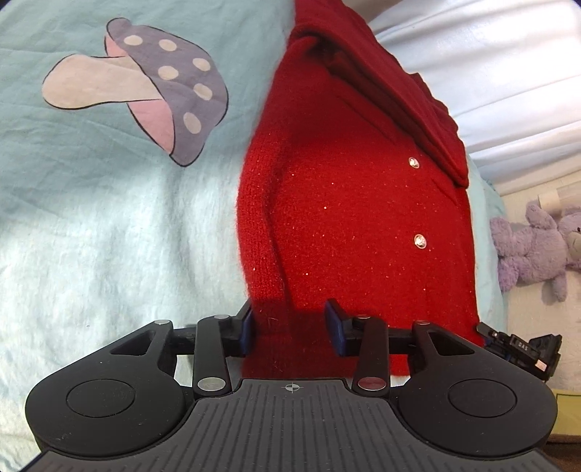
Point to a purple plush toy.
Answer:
(534, 247)

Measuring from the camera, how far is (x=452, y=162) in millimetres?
420

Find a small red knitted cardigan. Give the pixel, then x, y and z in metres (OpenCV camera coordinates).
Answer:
(348, 225), at (0.049, -0.013, 0.227)

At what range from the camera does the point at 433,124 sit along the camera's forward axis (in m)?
0.416

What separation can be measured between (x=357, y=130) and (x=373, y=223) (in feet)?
0.342

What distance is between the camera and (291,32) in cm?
24.0

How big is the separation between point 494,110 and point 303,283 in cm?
79.0

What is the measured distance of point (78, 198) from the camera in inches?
4.38

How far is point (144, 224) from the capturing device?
0.439ft

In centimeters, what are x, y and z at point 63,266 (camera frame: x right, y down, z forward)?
(-11.3, 1.3, 10.1)

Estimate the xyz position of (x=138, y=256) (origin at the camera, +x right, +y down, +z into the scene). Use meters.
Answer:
(-0.080, 0.008, 0.128)

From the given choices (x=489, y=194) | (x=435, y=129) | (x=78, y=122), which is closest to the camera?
(x=78, y=122)

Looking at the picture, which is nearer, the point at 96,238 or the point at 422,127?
the point at 96,238

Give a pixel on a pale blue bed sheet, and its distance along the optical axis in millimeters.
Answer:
[108, 236], 120 millimeters

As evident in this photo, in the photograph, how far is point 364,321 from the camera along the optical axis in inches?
3.92

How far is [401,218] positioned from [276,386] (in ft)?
0.885

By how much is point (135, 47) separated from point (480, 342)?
607mm

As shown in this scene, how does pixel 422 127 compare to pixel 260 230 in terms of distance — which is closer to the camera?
pixel 260 230

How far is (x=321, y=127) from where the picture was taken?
23.5 centimetres

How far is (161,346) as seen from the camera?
74 millimetres
